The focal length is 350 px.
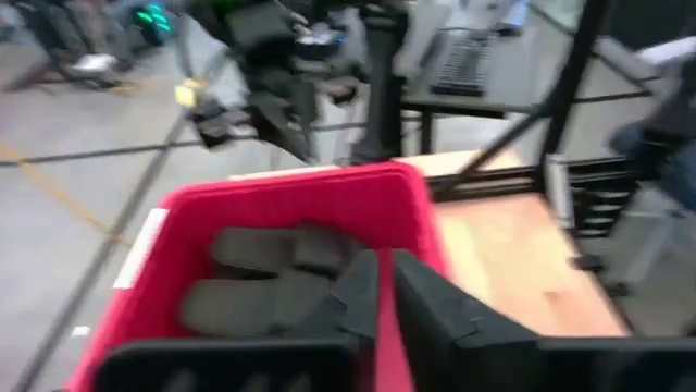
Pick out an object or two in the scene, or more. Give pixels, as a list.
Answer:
- bin (272,277)

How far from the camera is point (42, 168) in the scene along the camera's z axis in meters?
2.703

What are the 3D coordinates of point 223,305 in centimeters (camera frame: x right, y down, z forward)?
(-19.1, 15.8, 52.6)

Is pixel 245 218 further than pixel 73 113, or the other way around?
pixel 73 113

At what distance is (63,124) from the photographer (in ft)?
10.535

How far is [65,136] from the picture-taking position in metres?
3.036

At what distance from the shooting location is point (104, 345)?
410 mm

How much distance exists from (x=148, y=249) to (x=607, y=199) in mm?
962

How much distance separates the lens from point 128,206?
2.270 meters

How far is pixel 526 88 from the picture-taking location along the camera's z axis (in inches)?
40.07

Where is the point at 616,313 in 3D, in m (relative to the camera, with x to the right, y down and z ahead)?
(0.448, 0.191, 0.588)

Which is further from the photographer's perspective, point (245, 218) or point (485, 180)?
point (485, 180)

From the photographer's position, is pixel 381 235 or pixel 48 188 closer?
pixel 381 235

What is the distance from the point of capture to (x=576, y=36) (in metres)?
0.579

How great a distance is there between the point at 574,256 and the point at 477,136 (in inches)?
75.24

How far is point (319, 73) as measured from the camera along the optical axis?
369 millimetres

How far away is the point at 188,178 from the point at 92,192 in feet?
2.202

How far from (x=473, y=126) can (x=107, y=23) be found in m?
4.246
